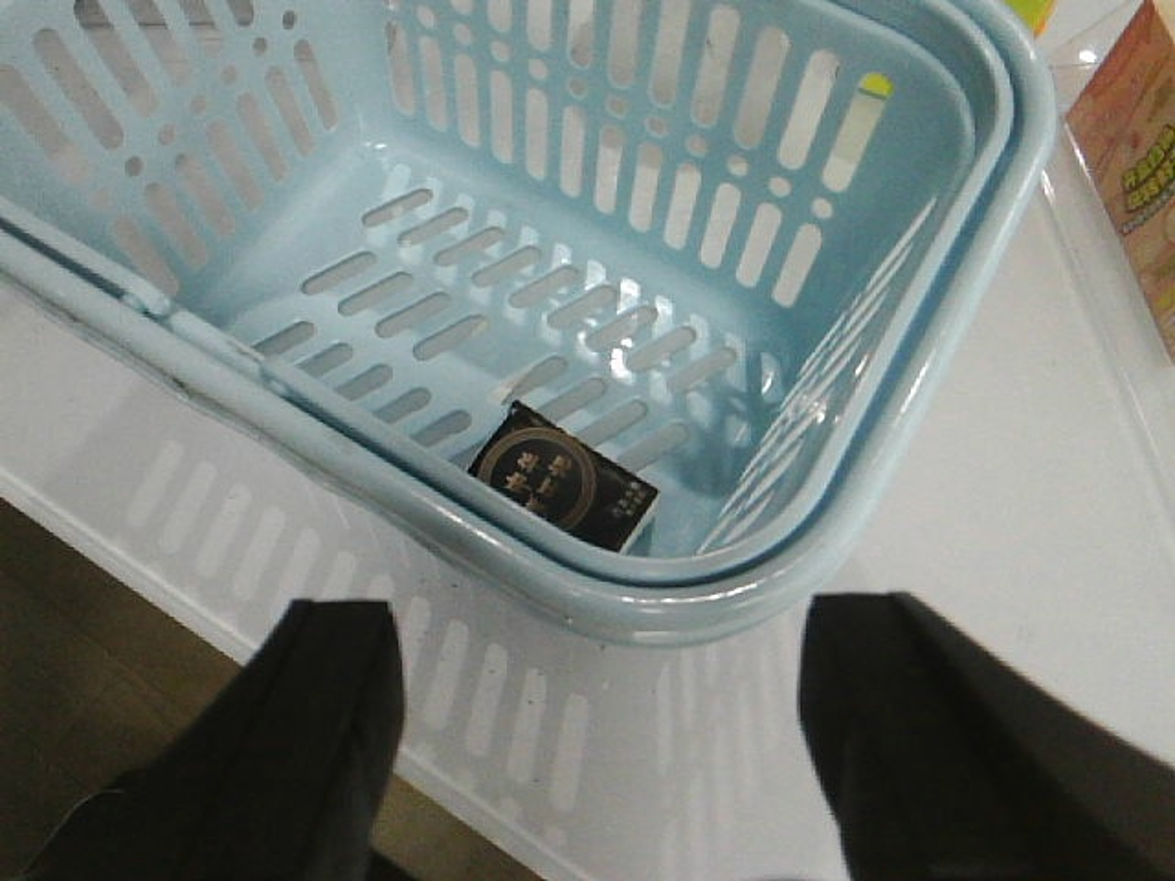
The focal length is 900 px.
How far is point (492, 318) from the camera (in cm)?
43.2
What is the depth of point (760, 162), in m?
0.355
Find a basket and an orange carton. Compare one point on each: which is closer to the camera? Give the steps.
Basket: at (704, 230), depth ≈ 40.3 cm
Orange carton: at (1124, 114), depth ≈ 44.6 cm
Comparison: 40.3 < 44.6
Closer to the camera: basket
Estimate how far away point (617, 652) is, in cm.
37.5
